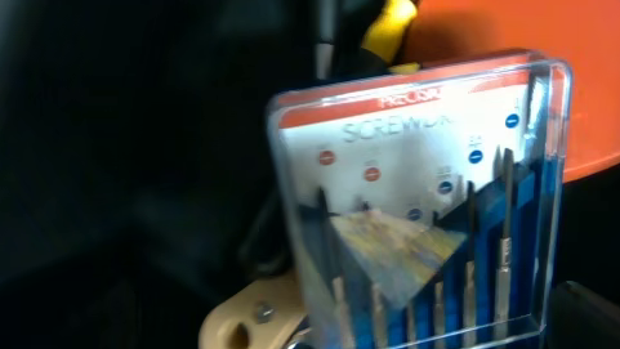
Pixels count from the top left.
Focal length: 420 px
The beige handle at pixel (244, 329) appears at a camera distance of 14.0 cm.
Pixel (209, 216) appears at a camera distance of 18.2 cm.
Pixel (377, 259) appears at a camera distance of 11.2 cm.
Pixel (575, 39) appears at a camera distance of 11.9 cm.
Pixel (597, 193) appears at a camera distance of 13.8 cm.
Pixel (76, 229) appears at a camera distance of 16.7 cm.
